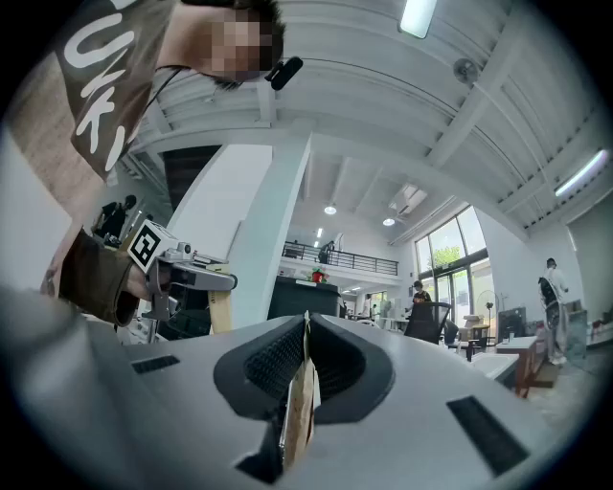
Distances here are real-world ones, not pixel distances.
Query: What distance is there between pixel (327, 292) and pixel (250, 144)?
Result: about 1.68 m
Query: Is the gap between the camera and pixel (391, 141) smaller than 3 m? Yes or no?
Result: yes
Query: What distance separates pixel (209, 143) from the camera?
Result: about 1.32 m
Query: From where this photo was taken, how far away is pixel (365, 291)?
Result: about 7.26 m
